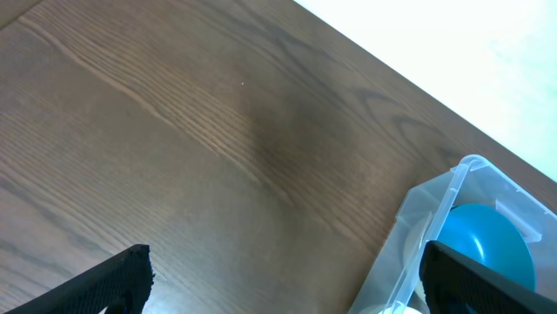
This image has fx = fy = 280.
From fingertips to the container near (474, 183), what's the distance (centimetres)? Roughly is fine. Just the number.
42
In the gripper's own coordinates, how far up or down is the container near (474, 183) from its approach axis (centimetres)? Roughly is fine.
14 down
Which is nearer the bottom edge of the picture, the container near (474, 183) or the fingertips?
the fingertips
